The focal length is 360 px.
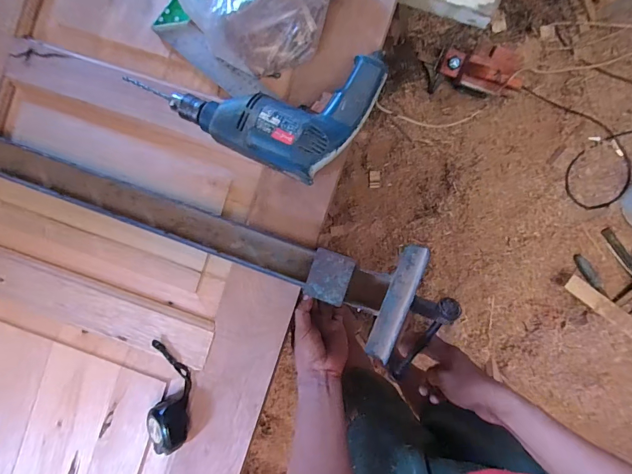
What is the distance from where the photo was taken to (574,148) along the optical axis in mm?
1262

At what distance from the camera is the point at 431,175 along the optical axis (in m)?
1.295

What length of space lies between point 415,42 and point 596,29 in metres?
0.669

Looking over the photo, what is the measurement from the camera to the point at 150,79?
20.99 inches

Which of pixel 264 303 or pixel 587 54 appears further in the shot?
pixel 587 54

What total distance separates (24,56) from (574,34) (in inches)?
64.73

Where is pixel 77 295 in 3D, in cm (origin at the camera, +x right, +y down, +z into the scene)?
(-34.9, 8.6, 54.2)

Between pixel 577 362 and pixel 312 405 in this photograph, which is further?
pixel 577 362

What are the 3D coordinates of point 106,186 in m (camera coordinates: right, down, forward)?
(-0.297, -0.072, 0.523)

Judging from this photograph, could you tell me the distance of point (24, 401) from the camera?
0.561 meters

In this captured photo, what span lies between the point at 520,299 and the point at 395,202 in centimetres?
56.0

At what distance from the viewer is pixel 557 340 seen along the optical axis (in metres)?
1.224

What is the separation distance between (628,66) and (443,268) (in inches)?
39.96

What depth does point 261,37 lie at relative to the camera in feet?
1.520

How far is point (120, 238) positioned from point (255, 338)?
0.789 ft

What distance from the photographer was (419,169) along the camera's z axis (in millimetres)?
1301

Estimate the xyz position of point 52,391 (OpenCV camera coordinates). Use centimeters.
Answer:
(-39.5, 23.1, 55.6)

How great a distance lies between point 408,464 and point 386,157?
3.355ft

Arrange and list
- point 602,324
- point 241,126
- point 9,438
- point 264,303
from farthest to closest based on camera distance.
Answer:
point 602,324, point 9,438, point 264,303, point 241,126

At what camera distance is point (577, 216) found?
1.270 metres

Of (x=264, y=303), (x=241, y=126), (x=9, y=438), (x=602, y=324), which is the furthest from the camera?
(x=602, y=324)

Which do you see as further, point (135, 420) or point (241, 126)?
point (135, 420)

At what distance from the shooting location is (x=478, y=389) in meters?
0.452
